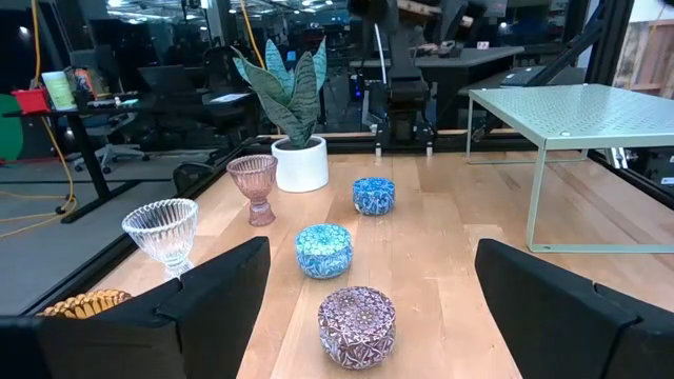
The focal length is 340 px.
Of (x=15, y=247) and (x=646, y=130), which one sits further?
(x=15, y=247)

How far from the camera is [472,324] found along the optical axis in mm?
304

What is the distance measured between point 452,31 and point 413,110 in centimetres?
25.1

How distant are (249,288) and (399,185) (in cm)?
52.1

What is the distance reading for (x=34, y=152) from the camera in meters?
3.600

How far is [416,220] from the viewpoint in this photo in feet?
1.567

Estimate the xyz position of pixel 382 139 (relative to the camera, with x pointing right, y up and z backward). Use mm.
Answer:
(92, 115, -733)

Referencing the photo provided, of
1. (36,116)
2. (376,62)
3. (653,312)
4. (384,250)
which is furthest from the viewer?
(36,116)

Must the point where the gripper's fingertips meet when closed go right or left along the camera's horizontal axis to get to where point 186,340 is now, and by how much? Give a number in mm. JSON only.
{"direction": "left", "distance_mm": 38}

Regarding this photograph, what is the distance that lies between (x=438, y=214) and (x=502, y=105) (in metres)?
0.175

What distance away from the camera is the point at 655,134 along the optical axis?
0.319 meters

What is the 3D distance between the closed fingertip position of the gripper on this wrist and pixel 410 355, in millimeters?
210

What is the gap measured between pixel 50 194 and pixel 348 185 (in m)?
3.436

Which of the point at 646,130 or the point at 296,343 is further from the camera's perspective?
the point at 646,130

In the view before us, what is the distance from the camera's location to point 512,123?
40.1 cm

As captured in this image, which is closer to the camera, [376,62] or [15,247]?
[376,62]

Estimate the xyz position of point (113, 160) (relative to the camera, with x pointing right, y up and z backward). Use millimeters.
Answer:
(-2417, 348, -3602)

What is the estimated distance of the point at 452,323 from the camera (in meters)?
0.306

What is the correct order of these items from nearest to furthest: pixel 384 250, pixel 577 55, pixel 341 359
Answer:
pixel 341 359
pixel 384 250
pixel 577 55

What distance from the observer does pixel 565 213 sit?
0.472 m

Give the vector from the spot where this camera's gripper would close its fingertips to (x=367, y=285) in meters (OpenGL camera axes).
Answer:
(0.018, -0.079, -0.252)

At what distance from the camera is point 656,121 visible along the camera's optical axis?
368mm

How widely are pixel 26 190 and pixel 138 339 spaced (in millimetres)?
4088

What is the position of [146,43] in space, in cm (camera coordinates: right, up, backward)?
(-167.9, 130.0, -293.6)

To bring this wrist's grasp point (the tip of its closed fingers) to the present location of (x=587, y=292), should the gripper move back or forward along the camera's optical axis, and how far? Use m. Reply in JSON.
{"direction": "back", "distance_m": 0.040}

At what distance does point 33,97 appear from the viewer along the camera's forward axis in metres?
2.038

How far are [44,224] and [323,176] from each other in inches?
107.44
